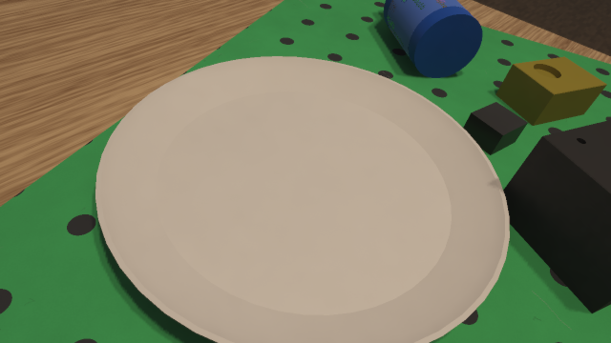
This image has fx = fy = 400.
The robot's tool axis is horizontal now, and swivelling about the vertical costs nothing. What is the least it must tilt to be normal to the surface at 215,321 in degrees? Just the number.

57

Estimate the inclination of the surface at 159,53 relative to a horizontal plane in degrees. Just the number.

0

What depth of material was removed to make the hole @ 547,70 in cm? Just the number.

0.5

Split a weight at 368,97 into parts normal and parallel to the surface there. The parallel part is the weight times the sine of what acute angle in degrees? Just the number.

29

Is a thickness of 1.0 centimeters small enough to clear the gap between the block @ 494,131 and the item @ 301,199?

Yes

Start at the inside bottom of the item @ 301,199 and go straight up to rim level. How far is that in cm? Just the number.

1.6

